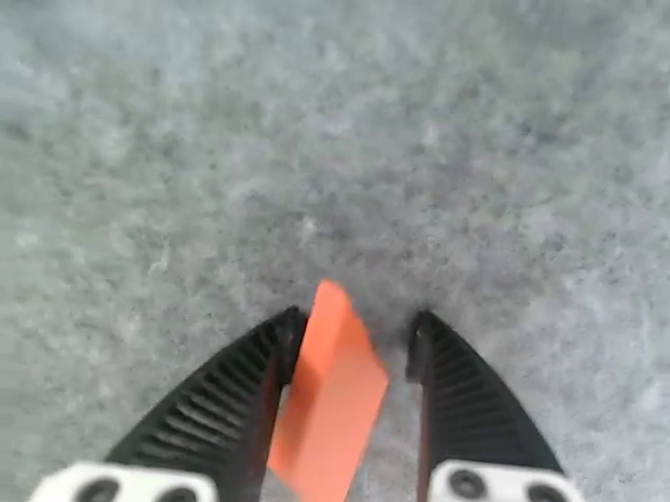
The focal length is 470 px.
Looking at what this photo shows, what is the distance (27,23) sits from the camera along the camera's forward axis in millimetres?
91

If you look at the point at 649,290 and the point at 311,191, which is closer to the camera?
the point at 311,191

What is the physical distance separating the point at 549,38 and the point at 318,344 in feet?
0.281

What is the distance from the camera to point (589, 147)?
11.2 cm

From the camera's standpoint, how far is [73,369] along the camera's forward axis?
4.59 inches

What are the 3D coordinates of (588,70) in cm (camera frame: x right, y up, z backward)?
(5.4, 4.0, -10.5)

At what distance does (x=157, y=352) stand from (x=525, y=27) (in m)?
0.113

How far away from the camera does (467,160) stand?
0.358 ft

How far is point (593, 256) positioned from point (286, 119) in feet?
0.278

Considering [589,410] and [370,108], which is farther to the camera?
[589,410]

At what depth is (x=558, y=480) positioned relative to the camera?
7.5cm

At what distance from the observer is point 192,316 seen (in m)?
0.115

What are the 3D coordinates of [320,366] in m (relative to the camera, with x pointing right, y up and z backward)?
(-0.006, -0.028, -0.113)

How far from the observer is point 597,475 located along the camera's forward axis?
14.9 cm

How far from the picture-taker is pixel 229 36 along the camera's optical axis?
0.095 meters

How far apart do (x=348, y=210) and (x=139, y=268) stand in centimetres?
5.0

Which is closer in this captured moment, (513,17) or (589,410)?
(513,17)

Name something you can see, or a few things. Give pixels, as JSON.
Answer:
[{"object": "orange parallelogram", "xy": [329, 403]}]
